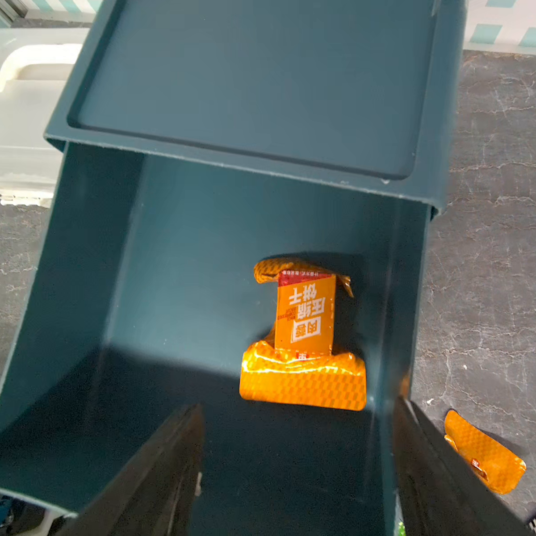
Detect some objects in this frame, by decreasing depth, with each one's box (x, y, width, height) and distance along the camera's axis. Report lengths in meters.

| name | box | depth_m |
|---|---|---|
| orange biscuit packet | [444, 410, 83, 84] | 0.268 |
| orange foil wrapper | [254, 258, 100, 39] | 0.181 |
| orange biscuit packet | [240, 259, 126, 151] | 0.167 |
| orange foil wrapper | [239, 340, 127, 71] | 0.164 |

